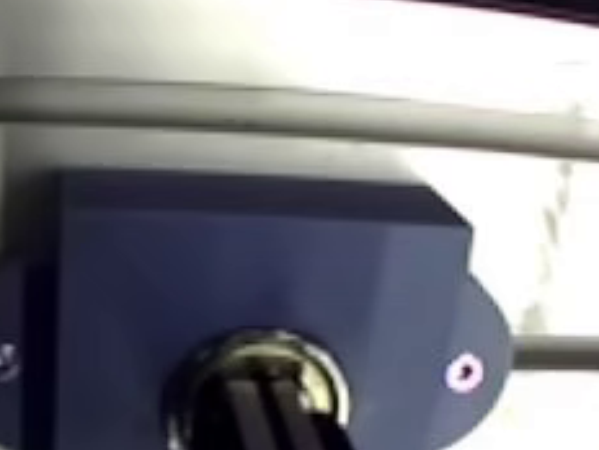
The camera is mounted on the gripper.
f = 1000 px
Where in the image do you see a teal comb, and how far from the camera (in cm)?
I'd need a view that shows the teal comb, and this one doesn't.
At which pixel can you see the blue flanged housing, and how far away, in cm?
(x=107, y=283), 16.8 cm
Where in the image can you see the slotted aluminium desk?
I can't see the slotted aluminium desk here.
